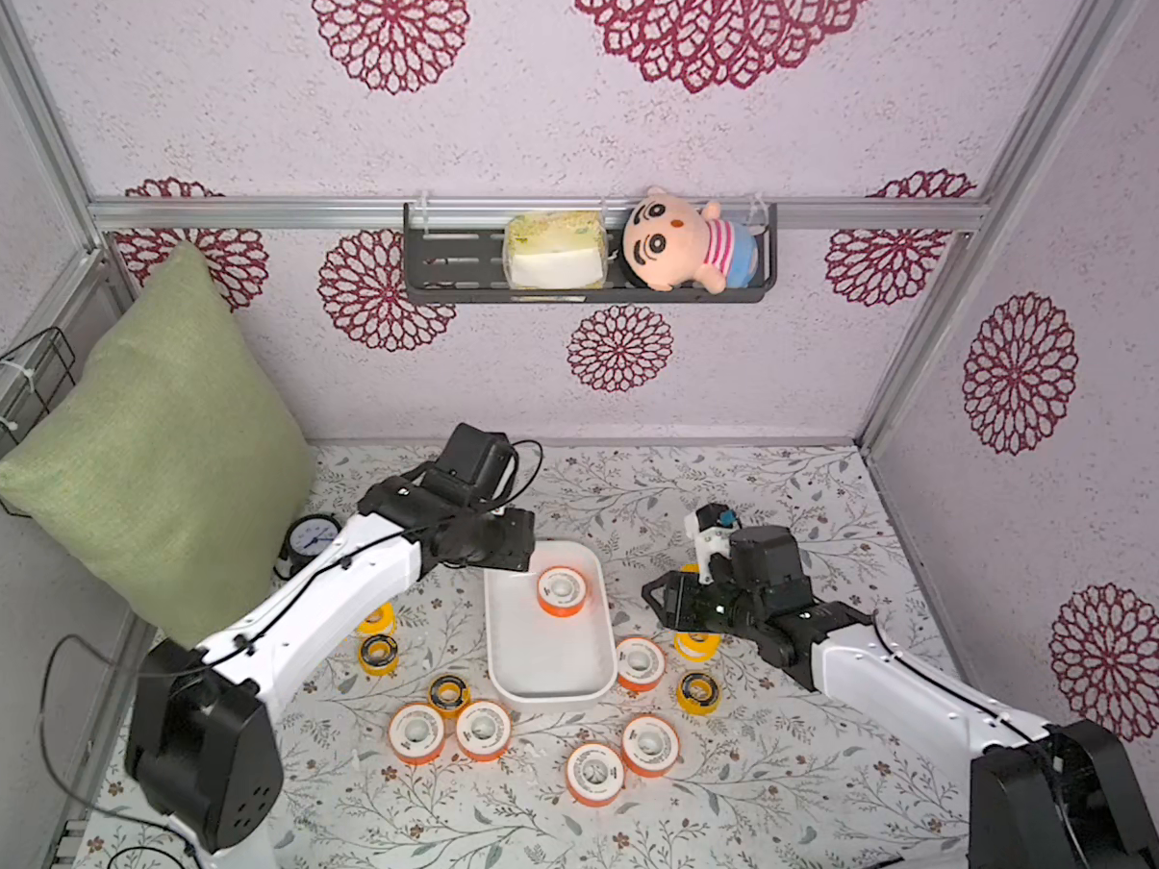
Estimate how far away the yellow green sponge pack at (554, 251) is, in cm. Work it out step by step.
Edge pixels: (501, 251), (607, 251)
Physical span ≈ 13.6 cm
Apparent span = 607 - 501 = 106 px
Focal length ≈ 720 px
Depth = focal length × physical span / apparent span = 720 × 13.6 / 106 = 92.4 cm
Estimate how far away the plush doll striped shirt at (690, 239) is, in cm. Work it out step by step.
Edge pixels: (621, 236), (758, 242)
Physical span ≈ 17.4 cm
Apparent span = √((758 - 621)² + (242 - 236)²) = 137 px
Depth = focal length × physical span / apparent span = 720 × 17.4 / 137 = 91.4 cm
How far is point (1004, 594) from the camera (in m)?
0.97
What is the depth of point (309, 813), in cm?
84.9
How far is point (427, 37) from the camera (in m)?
0.81
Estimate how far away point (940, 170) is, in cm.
94.1
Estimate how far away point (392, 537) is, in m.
0.57
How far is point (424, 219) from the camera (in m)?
0.94
